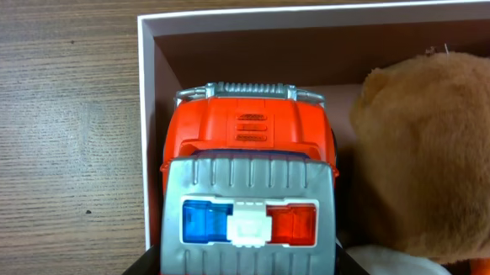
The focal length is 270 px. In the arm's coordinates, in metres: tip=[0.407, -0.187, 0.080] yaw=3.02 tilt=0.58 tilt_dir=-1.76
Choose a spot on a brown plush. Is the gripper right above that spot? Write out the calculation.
Brown plush: at (434, 116)
Going straight down, the gripper lands at: (246, 248)
Error right in the picture ≈ 0.081 m
Error up in the picture ≈ 0.052 m
Picture right, in the arm's axes = (cos(yaw), sin(yaw)) = (cos(3.02), sin(3.02)) = (-0.993, 0.121)
Picture up, in the arm's axes = (-sin(yaw), cos(yaw)) = (-0.121, -0.993)
Move = error right × picture right + error up × picture up = 0.081 × (-0.993, 0.121) + 0.052 × (-0.121, -0.993) = (-0.087, -0.042) m
Target = tip + move = (0.407, -0.187) + (-0.087, -0.042) = (0.320, -0.229) m
Distance to move = √((-0.087)² + (-0.042)²) = 0.097 m
Lined up (within 0.02 m)? 0.097 ≥ 0.02, so no
